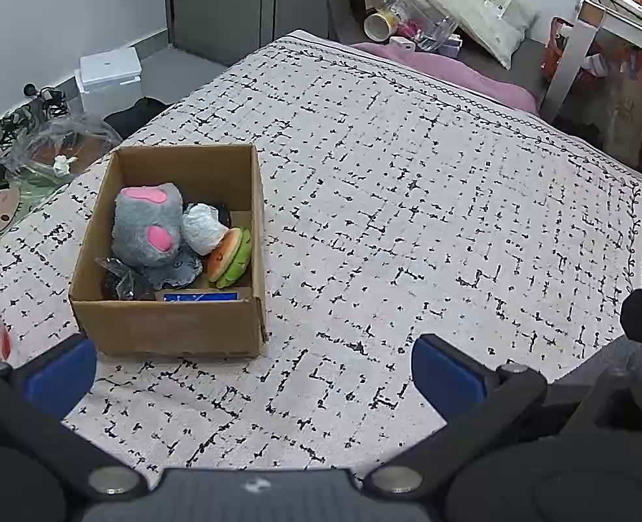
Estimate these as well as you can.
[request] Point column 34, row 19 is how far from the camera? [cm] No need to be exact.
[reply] I'd estimate 120 cm.
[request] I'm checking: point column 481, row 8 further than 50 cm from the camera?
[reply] Yes.
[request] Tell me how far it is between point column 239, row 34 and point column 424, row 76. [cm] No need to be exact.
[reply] About 104 cm apart.
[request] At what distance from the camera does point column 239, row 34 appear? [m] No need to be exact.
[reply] Maybe 1.58 m.
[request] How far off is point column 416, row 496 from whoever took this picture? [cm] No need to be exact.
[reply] About 6 cm from the camera.
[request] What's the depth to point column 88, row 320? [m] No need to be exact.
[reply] 0.37 m from the camera.
